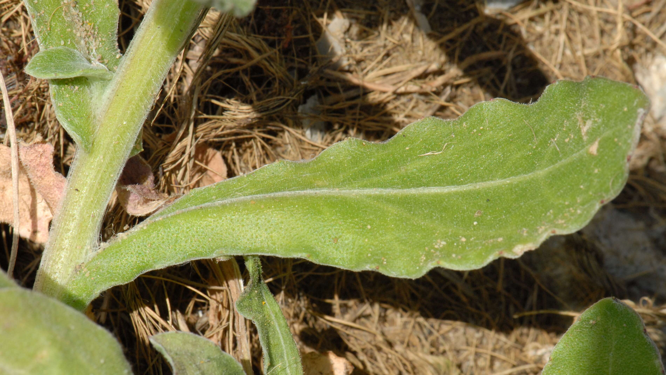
- I need to know if the spot at column 384, row 7 is closer than 76 millimeters to the camera. Answer yes or no.
- no
- I need to know if the spot at column 319, row 9 is closer than 200 millimeters to the camera. Answer yes or no.
- yes
- I need to know if the green leaf underside at column 405, row 194 is closer than 170 millimeters to the camera. Answer yes or no.
- yes
- I need to know if the spot at column 177, row 95 is closer than 60 millimeters to the camera. Answer yes or no.
- no
